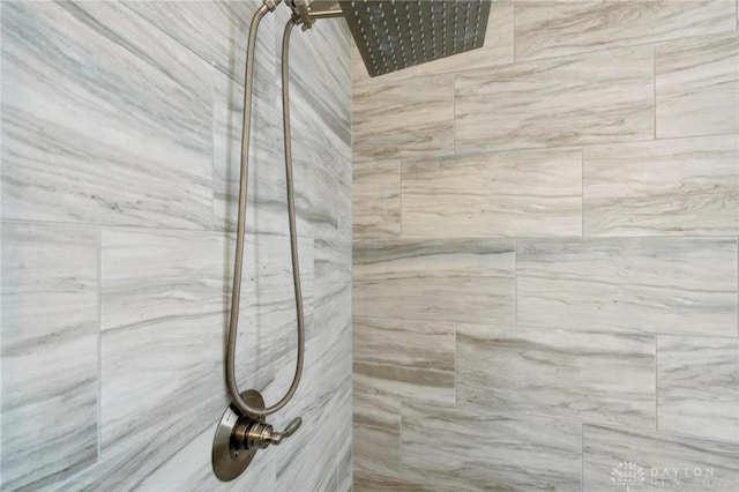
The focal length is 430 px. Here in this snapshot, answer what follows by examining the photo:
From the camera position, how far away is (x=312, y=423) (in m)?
1.12

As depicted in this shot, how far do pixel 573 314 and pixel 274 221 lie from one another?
87cm

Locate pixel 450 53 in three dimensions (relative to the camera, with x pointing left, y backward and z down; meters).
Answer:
(-0.14, -0.76, -0.34)

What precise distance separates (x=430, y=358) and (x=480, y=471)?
36 centimetres

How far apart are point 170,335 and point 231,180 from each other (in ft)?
0.93

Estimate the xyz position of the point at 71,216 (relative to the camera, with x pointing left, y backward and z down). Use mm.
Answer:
(337, -485, -33)

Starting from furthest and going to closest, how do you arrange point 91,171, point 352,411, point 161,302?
point 352,411
point 161,302
point 91,171

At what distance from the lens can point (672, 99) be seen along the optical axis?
1.14 meters

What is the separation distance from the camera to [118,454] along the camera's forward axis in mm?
548

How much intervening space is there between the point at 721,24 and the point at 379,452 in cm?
155

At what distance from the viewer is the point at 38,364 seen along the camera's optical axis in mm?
451

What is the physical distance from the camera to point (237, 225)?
75 cm

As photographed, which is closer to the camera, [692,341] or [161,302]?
[161,302]

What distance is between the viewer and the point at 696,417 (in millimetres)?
1127

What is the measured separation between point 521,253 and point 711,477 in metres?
0.75

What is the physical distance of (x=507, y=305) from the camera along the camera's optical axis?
1.27m

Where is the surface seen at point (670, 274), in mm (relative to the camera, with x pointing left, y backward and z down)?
(-798, -1142, 75)

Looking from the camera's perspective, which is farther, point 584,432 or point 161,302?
point 584,432

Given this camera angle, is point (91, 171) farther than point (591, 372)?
No

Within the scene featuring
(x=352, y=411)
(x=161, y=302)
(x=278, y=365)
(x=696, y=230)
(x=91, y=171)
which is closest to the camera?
(x=91, y=171)

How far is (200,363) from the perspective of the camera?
687 mm

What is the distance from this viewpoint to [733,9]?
1.11m

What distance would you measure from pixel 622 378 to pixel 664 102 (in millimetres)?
753
